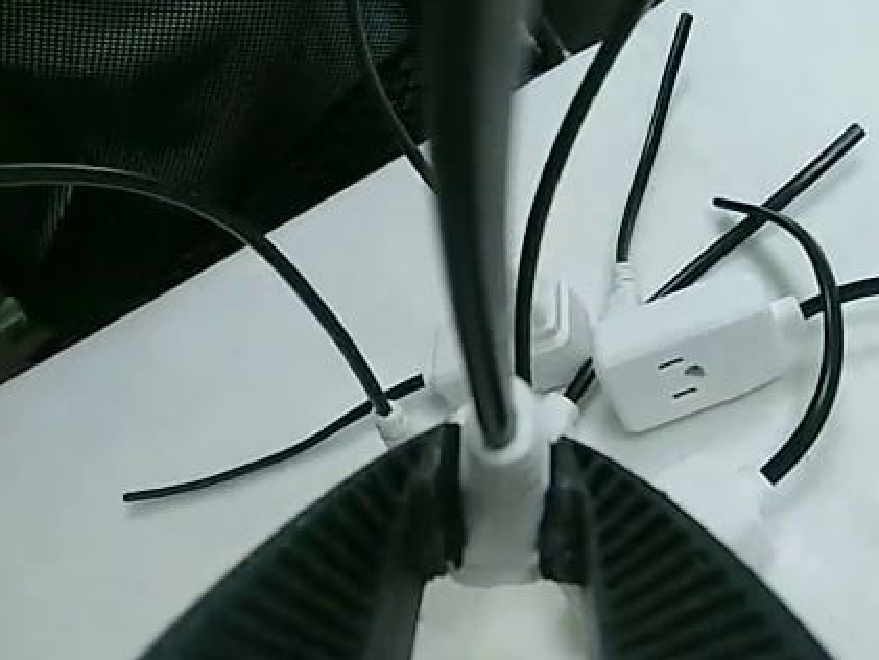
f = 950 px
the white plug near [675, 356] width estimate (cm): 3.3
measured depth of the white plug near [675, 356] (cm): 26.0
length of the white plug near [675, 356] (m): 0.058
